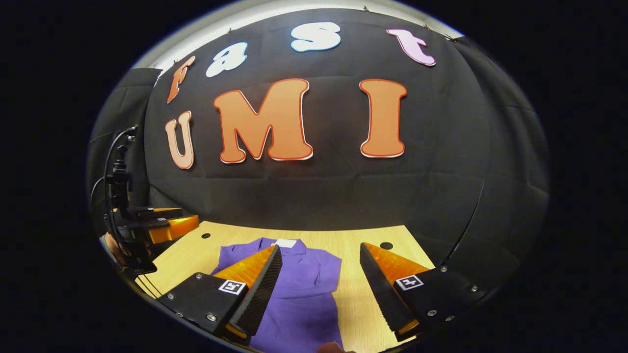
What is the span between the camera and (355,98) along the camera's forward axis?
40.5 centimetres

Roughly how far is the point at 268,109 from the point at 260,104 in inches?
1.42

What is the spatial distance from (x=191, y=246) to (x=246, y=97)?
75.7 centimetres

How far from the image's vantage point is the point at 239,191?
602 millimetres

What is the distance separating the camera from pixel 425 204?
58.2 centimetres

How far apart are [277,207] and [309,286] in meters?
0.377

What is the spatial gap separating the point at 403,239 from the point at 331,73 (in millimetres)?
769

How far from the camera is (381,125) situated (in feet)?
1.429

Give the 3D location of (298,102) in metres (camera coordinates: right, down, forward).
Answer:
(-0.050, -0.268, 0.422)

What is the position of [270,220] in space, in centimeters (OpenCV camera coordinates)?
(-20.5, 21.0, 68.7)

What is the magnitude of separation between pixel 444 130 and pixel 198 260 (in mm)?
1121

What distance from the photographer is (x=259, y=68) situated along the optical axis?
37.6 centimetres

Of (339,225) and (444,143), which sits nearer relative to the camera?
(444,143)

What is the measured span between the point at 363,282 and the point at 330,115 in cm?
59.3

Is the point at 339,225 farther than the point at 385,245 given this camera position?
Yes

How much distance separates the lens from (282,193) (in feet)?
1.948

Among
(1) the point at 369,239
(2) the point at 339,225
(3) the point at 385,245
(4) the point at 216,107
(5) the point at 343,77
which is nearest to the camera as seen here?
(5) the point at 343,77

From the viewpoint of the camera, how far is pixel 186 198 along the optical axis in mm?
645

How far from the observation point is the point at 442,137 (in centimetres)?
42.7

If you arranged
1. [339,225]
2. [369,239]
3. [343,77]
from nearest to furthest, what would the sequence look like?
1. [343,77]
2. [369,239]
3. [339,225]

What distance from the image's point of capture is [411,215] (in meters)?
0.628

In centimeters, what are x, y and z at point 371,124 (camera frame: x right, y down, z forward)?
(17.4, -19.8, 43.7)

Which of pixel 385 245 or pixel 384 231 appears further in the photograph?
pixel 384 231
